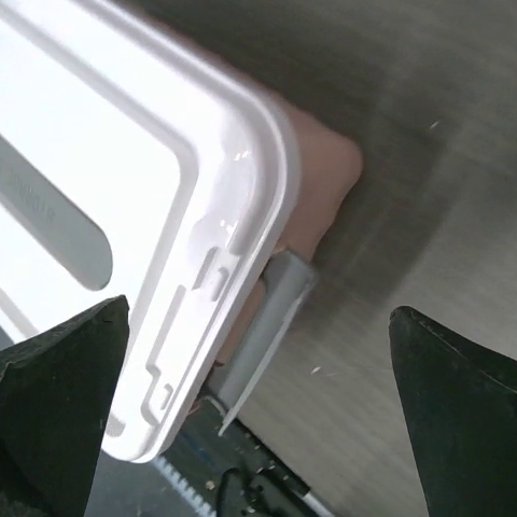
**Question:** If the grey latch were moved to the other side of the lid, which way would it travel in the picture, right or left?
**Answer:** left

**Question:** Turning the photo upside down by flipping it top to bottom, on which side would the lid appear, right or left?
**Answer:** left

